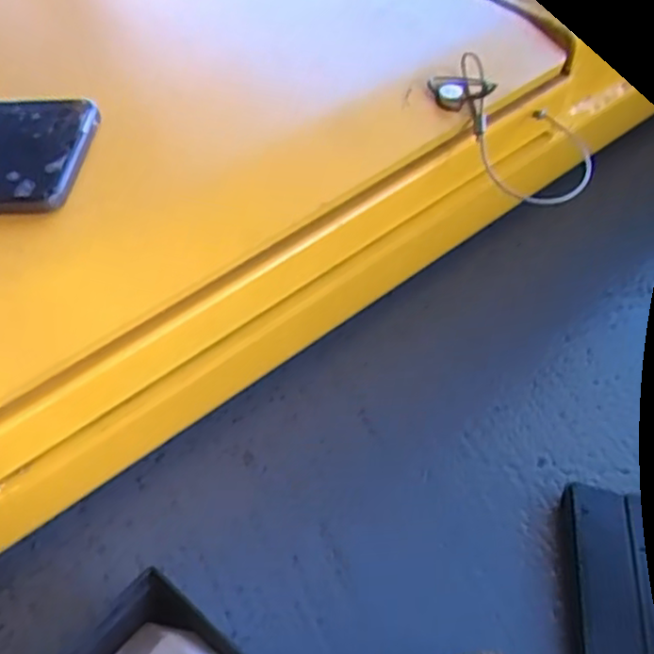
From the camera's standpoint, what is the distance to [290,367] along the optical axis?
47.6 centimetres

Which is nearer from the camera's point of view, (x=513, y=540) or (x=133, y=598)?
(x=133, y=598)

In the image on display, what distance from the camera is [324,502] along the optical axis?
0.423 metres

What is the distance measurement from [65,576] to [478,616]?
0.766 feet

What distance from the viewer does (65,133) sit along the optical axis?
1.082 feet

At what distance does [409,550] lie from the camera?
402mm

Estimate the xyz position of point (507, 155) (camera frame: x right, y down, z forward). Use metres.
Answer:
(0.101, -0.096, 0.391)

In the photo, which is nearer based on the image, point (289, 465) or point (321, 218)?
point (321, 218)

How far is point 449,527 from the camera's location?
1.337 feet

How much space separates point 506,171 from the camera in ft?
1.307

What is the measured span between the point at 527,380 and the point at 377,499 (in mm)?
130

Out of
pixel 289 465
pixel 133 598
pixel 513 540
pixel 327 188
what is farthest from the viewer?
pixel 289 465

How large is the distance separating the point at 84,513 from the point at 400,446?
7.81 inches

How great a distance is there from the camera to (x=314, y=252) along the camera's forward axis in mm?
333

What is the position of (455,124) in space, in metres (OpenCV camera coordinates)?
(0.064, -0.100, 0.349)

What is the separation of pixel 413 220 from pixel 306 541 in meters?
0.193

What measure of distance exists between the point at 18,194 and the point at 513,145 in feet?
0.841

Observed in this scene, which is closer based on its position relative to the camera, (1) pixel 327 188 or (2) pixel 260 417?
(1) pixel 327 188

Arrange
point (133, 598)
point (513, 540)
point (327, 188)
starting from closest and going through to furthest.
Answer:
point (327, 188) < point (133, 598) < point (513, 540)

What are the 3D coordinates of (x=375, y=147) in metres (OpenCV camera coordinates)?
(0.023, -0.083, 0.326)

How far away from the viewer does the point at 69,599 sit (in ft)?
1.289

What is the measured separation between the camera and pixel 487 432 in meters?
0.444

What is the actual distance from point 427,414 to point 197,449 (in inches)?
5.90
